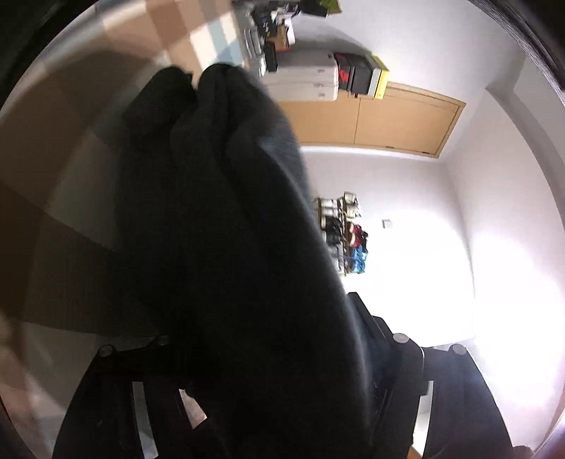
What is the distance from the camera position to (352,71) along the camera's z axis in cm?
125.7

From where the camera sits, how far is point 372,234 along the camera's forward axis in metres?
2.037

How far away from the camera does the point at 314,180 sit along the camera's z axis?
90.04 inches

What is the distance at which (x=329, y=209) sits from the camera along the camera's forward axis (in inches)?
70.72

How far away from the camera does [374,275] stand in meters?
1.935

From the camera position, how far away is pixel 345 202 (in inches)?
70.54
